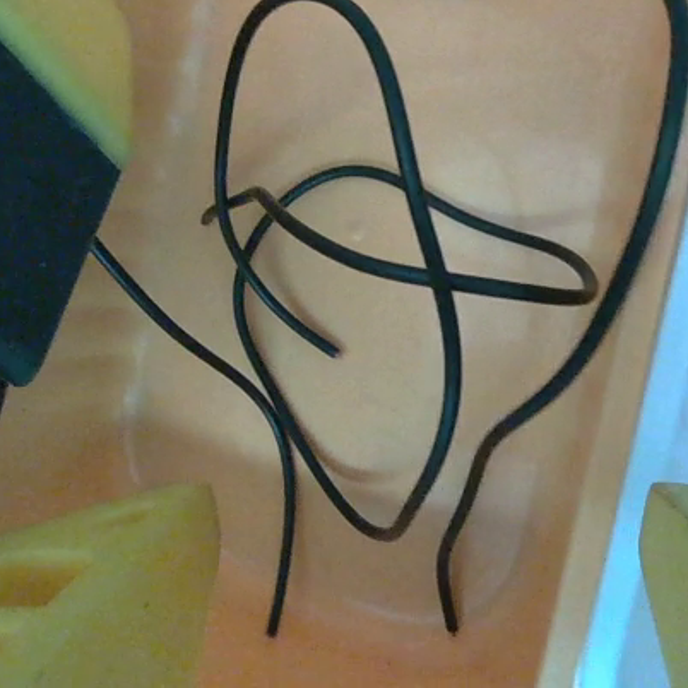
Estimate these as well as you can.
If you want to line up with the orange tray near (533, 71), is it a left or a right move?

right

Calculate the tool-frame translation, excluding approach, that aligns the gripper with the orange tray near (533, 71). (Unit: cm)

right: 2.6 / up: 4.2

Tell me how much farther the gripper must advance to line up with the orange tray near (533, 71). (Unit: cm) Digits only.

10.8

